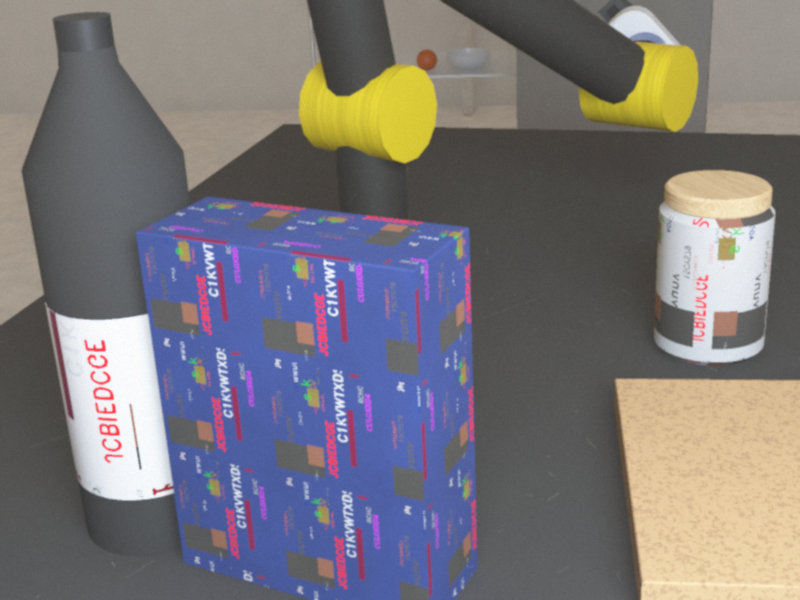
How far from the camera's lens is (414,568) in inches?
23.20

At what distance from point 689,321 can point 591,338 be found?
3.70 inches

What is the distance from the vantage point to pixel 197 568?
66.7 centimetres

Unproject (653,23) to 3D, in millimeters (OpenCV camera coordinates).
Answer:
(265, -289, 1189)

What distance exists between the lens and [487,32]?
4245 mm

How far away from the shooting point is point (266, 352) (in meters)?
0.580

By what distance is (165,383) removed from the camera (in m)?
0.622

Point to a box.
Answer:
(317, 397)

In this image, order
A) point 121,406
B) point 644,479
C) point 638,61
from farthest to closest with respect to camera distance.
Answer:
point 638,61
point 644,479
point 121,406

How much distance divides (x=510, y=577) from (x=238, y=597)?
0.154 meters

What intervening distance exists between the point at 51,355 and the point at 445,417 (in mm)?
487

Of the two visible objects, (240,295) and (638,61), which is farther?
(638,61)

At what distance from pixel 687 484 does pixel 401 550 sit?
0.645 feet

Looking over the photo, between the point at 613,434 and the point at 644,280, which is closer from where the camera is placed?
the point at 613,434

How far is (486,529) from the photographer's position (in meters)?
0.689

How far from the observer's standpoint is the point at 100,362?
24.81 inches

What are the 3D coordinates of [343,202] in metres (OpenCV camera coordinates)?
(-0.048, -0.082, 0.961)

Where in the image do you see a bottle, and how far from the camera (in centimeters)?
(96, 280), 61.1 centimeters

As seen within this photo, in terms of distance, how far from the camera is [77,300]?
0.618m
